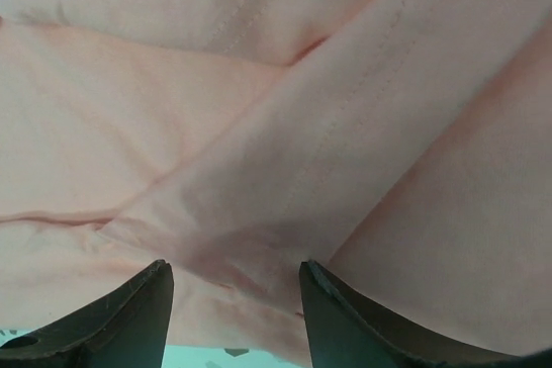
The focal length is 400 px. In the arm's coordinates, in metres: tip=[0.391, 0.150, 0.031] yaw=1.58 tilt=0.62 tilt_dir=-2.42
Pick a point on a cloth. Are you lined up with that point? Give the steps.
Cloth: at (234, 126)
Going straight down, the gripper lands at: (254, 248)
Error right in the image ≈ -0.008 m
Error up in the image ≈ 0.050 m
Image right, in the arm's axes = (cos(yaw), sin(yaw)) = (cos(1.58), sin(1.58)) = (-0.009, 1.000)
Image up, in the arm's axes = (-sin(yaw), cos(yaw)) = (-1.000, -0.009)
Move = error right × image right + error up × image up = -0.008 × (-0.009, 1.000) + 0.050 × (-1.000, -0.009) = (-0.050, -0.008) m
Target = tip + move = (0.391, 0.150) + (-0.050, -0.008) = (0.341, 0.142) m
Distance to move = √((-0.050)² + (-0.008)²) = 0.051 m
Lined up (within 0.02 m)? 0.051 ≥ 0.02, so no
